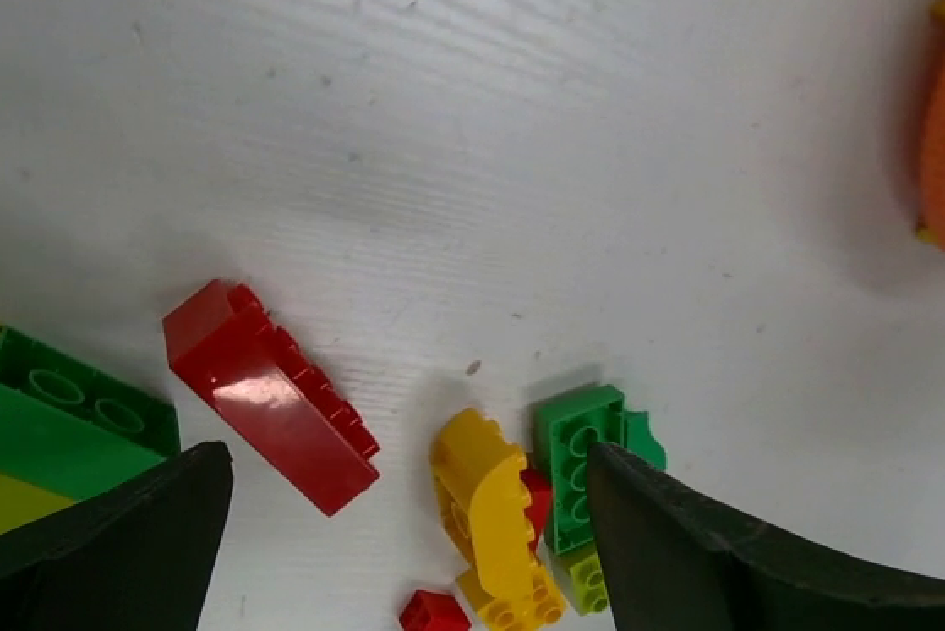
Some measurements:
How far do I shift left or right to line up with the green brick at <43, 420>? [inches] 3.1 in left
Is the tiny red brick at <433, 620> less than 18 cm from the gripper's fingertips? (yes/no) Yes
